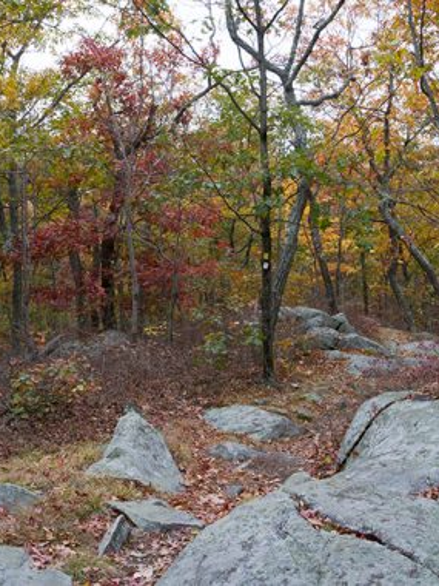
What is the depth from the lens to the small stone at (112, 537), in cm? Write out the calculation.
Edges: (128, 520), (99, 555)
Real span across the line of sight ≈ 35.3 cm
Span in the image = √((128 − 99)² + (555 − 520)²) = 45 px
Focal length ≈ 610 px
Distance from the camera = focal length × real span / span in the image = 610 × 35.3 / 45 = 478.5 cm
